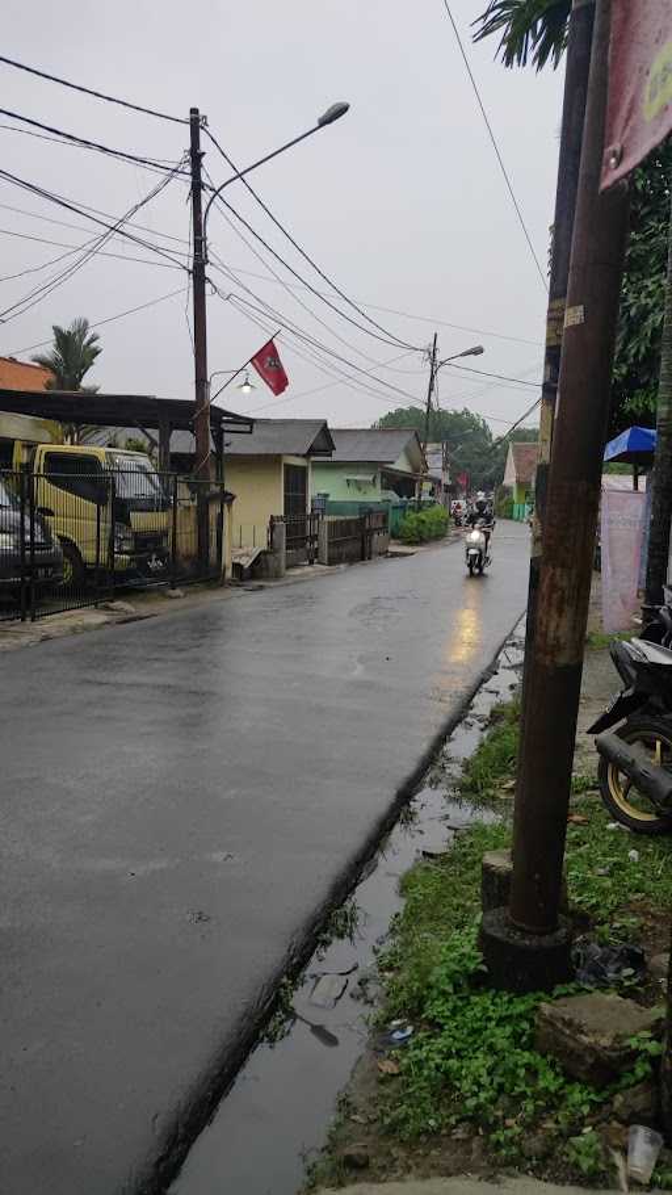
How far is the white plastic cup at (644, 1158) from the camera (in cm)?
235.1
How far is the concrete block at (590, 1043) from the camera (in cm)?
267.4
